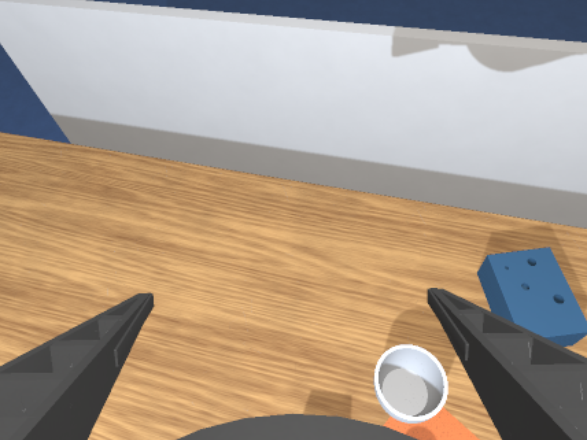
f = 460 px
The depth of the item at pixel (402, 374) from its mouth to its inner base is 4.6 centimeters.
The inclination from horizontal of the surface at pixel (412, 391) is 0 degrees.
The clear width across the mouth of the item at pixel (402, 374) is 5.9 centimeters.
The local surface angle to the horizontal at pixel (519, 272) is 0 degrees.
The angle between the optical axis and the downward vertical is 31 degrees.
